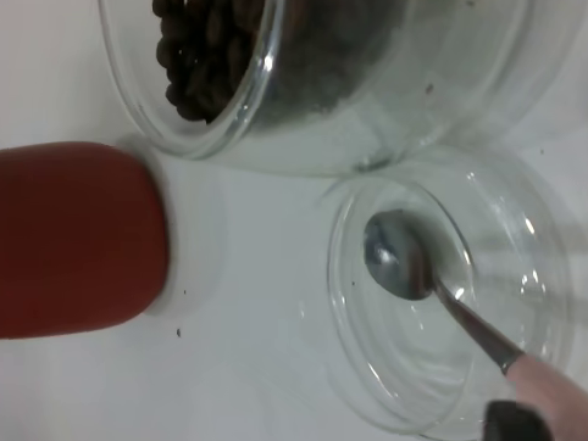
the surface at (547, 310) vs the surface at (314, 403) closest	The surface at (547, 310)
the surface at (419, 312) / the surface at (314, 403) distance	7 cm
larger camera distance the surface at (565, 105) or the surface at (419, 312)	The surface at (419, 312)
